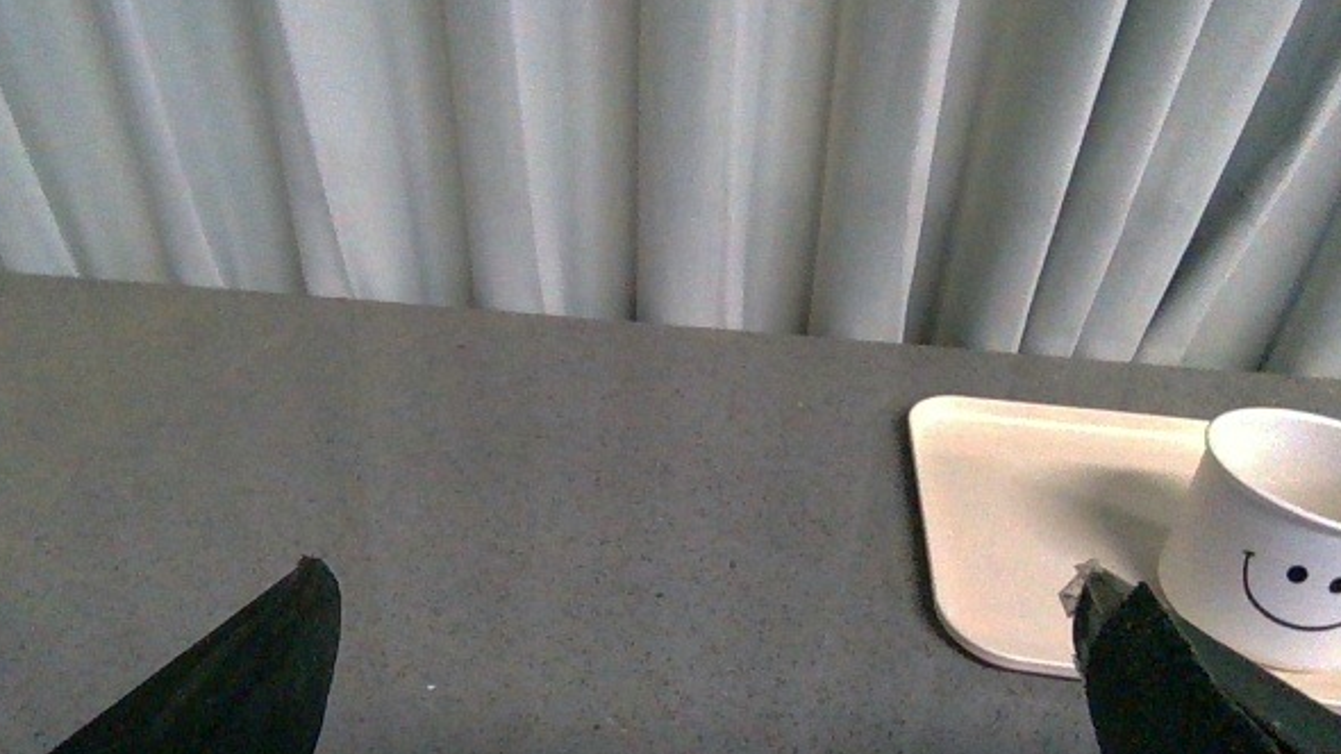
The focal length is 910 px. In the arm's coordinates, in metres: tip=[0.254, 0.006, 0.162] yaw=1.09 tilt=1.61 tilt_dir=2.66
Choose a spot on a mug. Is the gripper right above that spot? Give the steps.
Mug: pixel (1251, 566)
Where the gripper would land: below the picture
Gap right in the picture ≈ 0.257 m
Gap up in the picture ≈ 0.215 m
Picture right, in the arm's axes = (cos(yaw), sin(yaw)) = (cos(1.09), sin(1.09)) = (0.462, 0.887)
Picture up, in the arm's axes = (-sin(yaw), cos(yaw)) = (-0.887, 0.462)
Move = gap right × picture right + gap up × picture up = 0.257 × (0.462, 0.887) + 0.215 × (-0.887, 0.462) = (-0.072, 0.327) m
Target = tip + move = (0.254, 0.006) + (-0.072, 0.327) = (0.182, 0.333) m
Distance to move = √((-0.072)² + 0.327²) = 0.335 m
Lined up (within 0.02 m)? 0.335 ≥ 0.02, so no
